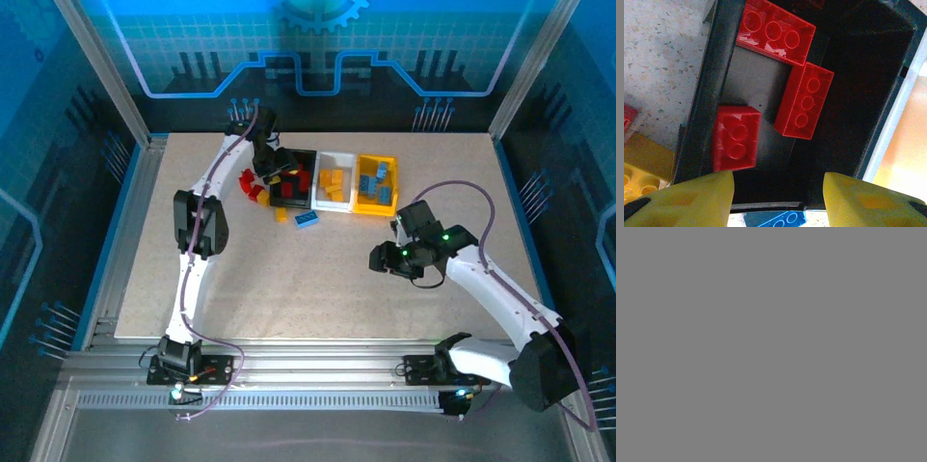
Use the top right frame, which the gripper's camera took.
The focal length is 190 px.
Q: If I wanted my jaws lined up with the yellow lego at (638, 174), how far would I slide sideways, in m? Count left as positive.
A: 0.08
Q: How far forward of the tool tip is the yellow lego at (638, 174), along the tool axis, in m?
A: 0.01
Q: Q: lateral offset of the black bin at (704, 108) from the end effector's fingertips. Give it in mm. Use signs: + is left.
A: 30
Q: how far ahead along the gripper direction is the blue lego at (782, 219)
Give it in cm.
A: 5
